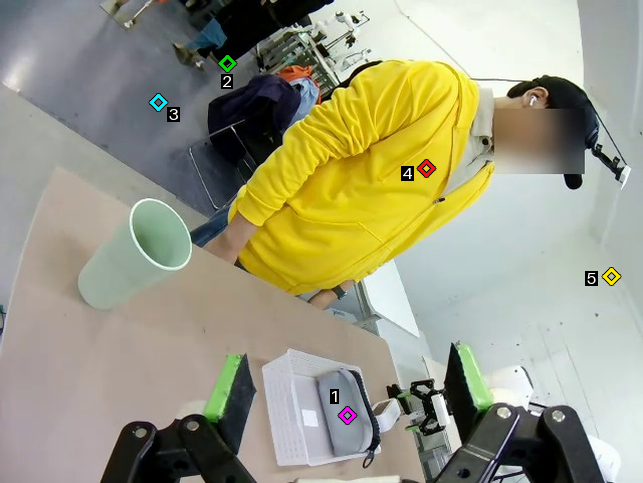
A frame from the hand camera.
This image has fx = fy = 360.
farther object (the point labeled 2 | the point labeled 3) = point labeled 2
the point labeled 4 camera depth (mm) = 715
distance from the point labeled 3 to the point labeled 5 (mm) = 4322
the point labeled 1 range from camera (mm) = 728
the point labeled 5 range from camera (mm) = 2873
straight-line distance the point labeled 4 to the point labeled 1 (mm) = 545
